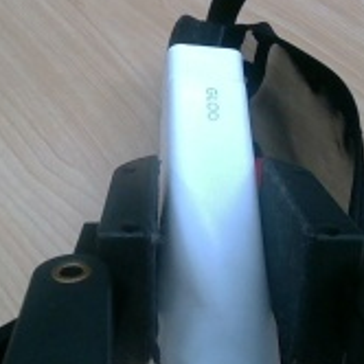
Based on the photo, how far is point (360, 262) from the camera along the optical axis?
2.99 inches

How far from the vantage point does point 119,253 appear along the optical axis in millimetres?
76

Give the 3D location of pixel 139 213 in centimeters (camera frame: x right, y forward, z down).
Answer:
(-0.7, 8.1, 0.5)

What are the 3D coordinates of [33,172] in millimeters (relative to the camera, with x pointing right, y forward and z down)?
(-81, 258, -5)

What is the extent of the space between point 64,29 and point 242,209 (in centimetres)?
28.3

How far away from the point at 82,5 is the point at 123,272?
0.331 meters

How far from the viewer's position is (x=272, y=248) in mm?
92

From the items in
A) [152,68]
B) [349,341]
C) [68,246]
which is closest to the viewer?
[349,341]

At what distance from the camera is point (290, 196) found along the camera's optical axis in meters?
0.088

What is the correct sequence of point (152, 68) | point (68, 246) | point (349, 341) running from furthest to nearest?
1. point (152, 68)
2. point (68, 246)
3. point (349, 341)

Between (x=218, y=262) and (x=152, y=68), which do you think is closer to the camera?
(x=218, y=262)

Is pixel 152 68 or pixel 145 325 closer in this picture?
pixel 145 325

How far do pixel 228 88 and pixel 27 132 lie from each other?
0.169 metres

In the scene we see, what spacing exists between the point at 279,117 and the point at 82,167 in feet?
0.399

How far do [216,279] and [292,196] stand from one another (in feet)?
0.070

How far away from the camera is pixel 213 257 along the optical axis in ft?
0.308

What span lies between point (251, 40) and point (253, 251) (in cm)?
21.0

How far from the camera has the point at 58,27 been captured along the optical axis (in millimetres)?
341

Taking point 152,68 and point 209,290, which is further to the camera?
point 152,68

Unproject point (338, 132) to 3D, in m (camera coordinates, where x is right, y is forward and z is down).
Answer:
(0.071, 0.219, -0.022)

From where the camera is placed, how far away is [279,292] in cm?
8.8

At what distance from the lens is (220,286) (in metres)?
0.091

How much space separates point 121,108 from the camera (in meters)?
0.299
